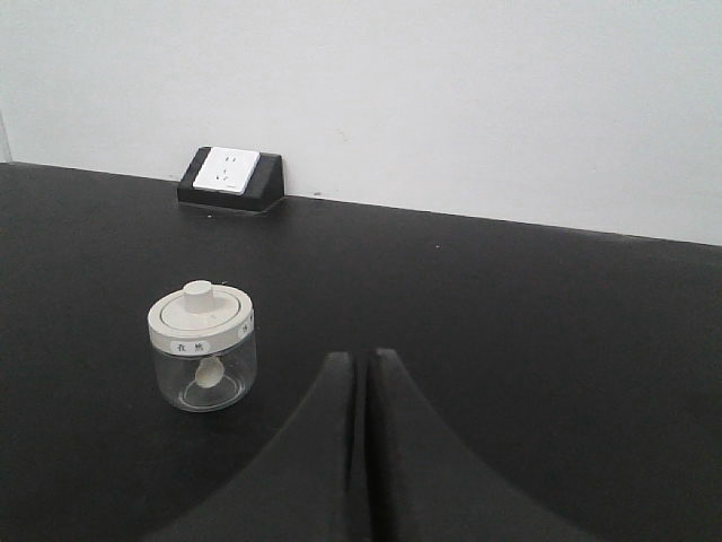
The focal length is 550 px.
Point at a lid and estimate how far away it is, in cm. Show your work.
Position in the image: (204, 318)
Opposite edges: (149, 324), (252, 311)
Apparent size = √((252 - 149)² + (324 - 311)²) = 104 px
Real size ≈ 7.7 cm
Depth = focal length × real size / apparent size = 550 × 7.7 / 104 = 40.7 cm
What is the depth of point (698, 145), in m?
0.725
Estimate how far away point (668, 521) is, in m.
0.368
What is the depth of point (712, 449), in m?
0.426
